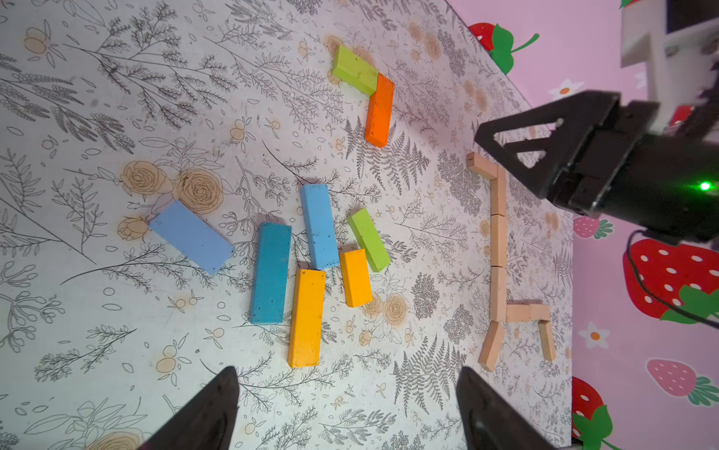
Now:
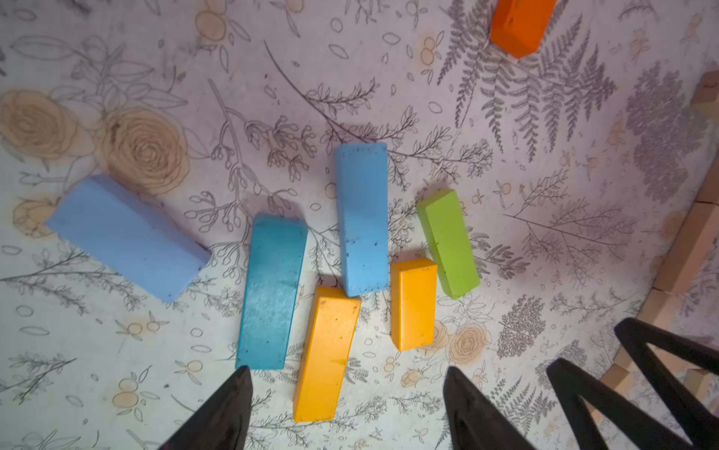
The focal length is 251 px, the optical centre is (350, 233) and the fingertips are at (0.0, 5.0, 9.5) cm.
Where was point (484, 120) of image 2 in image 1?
[372, 175]
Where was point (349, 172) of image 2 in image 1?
[310, 198]
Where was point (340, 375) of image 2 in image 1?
[319, 332]
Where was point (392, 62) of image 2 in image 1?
[323, 149]
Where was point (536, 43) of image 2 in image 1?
[386, 141]
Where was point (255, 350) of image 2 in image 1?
[264, 308]
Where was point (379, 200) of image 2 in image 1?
[327, 213]
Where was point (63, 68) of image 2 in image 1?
[163, 151]
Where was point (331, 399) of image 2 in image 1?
[316, 348]
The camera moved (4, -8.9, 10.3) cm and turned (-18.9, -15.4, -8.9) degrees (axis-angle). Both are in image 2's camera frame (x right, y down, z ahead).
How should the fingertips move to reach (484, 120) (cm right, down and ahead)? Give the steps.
Same point in image 1: (372, 175)
Lens distortion: small, but non-square pixels can throw off triangulation
Depth ≈ 16.7 cm
Right of the camera ≈ 8.9 cm
Down from the camera ≈ -7.1 cm
From the fingertips = (right, down, depth) - fingertips = (8.9, -7.1, 16.7) - (0.0, 5.0, 9.5) = (8.9, -12.1, 7.2) cm
Between the fingers? no
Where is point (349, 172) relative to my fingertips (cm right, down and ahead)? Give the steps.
Same point in image 1: (310, 198)
Lens distortion: small
Without the rotation = (310, 198) rotated by (18.9, 15.4, 8.9) degrees = (391, 105)
Disparity in y = 105 - 172 = -67 px
Pixels from centre = 105 - 233 = -128 px
Depth = (focal length * move down - pixels from centre * move ahead) / disparity = (251 * (-8.9) - (-128) * 10.3) / (-67) = (-2233.9 - (-1318.4)) / (-67) = -915.5 / (-67) = 13.7 cm
Right of the camera ≈ 0.0 cm
Down from the camera ≈ -3.1 cm
From the fingertips = (right, down, depth) - fingertips = (0.0, -3.1, 13.7) - (0.0, 5.0, 9.5) = (0.0, -8.1, 4.2) cm
Between the fingers? no
